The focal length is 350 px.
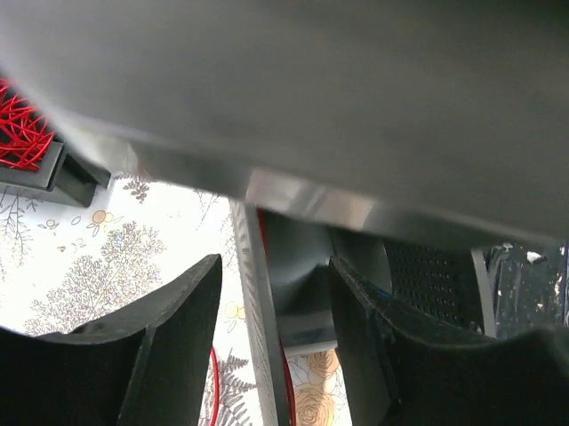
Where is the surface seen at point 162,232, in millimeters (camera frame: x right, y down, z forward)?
(-95, 14, 287)

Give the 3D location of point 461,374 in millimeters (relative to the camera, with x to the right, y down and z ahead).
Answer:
(23, 20, 44)

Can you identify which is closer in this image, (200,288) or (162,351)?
(162,351)

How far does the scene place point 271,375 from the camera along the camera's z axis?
9.7 centimetres

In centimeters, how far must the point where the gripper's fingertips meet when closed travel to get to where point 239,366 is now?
15.7

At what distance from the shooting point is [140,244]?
283mm

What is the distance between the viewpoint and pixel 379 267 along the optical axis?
0.550 ft

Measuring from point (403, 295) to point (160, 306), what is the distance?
116mm

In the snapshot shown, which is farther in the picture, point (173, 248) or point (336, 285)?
point (173, 248)

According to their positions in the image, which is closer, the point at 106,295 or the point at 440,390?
the point at 440,390

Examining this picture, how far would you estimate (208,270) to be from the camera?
4.49 inches

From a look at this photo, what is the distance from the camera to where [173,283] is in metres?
0.103

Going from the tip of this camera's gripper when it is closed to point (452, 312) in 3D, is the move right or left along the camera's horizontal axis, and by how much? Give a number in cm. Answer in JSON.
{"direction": "right", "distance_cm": 6.6}

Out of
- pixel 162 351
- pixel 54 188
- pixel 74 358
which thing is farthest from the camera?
pixel 54 188

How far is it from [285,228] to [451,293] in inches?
2.99

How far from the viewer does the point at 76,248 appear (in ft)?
0.905

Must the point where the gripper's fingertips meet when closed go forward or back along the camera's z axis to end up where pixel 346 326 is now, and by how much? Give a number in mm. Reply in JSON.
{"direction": "back", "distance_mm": 52}

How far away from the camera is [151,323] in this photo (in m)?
0.071

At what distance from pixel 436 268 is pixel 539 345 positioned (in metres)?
0.115

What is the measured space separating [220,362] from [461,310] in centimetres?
19.8

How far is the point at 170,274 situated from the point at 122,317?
0.690 ft

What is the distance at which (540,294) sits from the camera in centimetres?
31.6

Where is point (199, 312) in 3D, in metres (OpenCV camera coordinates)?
(-0.022, 0.028, 0.100)

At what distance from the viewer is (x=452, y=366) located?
0.045 metres

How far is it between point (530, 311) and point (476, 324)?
0.849 feet

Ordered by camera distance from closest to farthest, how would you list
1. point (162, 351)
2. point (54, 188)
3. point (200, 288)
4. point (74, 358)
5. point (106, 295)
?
point (74, 358) → point (162, 351) → point (200, 288) → point (54, 188) → point (106, 295)

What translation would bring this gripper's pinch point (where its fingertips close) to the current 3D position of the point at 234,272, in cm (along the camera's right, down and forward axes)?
(-3.4, 2.8, 13.6)
